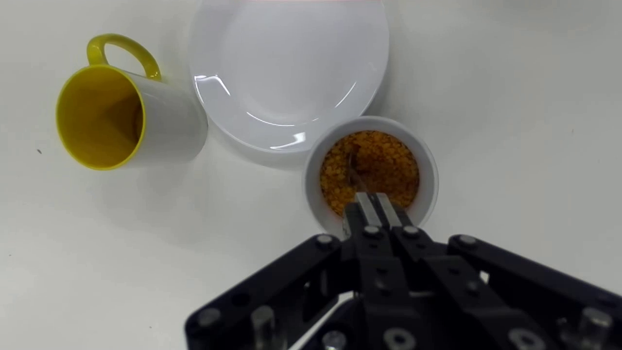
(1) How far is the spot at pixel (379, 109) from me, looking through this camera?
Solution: The spot at pixel (379, 109) sits about 30.5 cm away.
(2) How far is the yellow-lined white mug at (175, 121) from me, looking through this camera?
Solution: The yellow-lined white mug at (175, 121) sits about 28.6 cm away.
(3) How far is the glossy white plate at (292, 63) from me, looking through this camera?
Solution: The glossy white plate at (292, 63) sits about 31.8 cm away.
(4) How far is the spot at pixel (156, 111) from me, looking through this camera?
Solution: The spot at pixel (156, 111) sits about 26.2 cm away.
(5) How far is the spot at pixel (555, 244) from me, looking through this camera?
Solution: The spot at pixel (555, 244) sits about 28.5 cm away.
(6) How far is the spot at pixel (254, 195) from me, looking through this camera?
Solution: The spot at pixel (254, 195) sits about 33.7 cm away.
